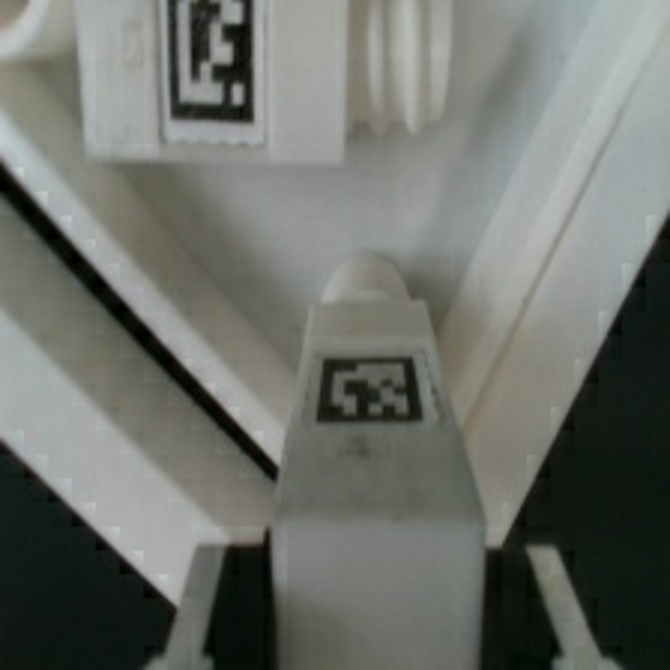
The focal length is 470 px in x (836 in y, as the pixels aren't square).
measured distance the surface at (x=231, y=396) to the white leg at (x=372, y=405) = 6.1 cm
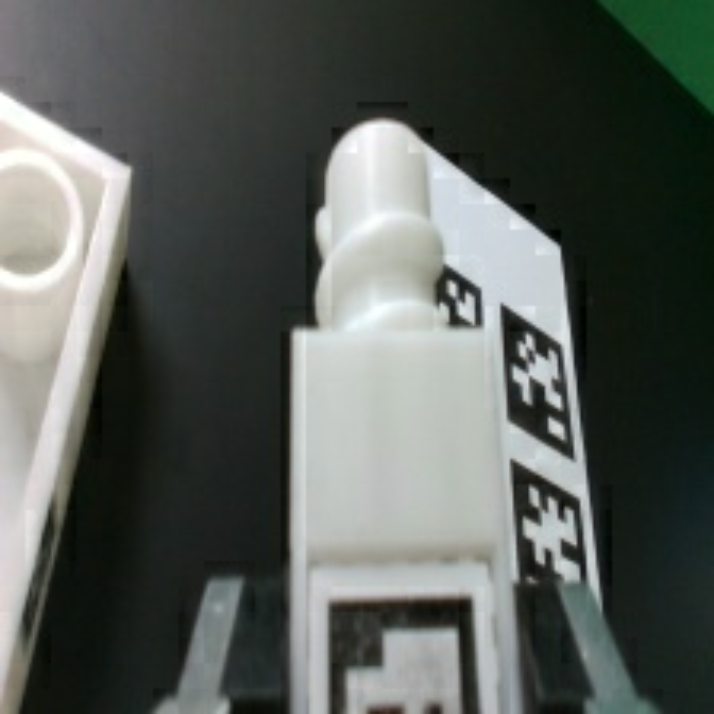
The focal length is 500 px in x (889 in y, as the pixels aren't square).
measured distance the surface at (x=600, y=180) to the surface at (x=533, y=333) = 15.4 cm
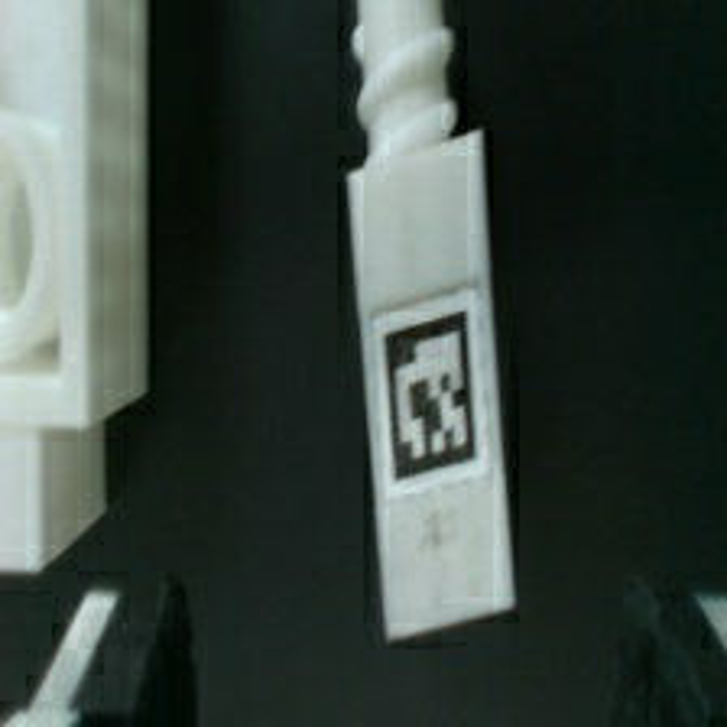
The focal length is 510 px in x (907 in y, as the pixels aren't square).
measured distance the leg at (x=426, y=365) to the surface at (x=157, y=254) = 8.2 cm
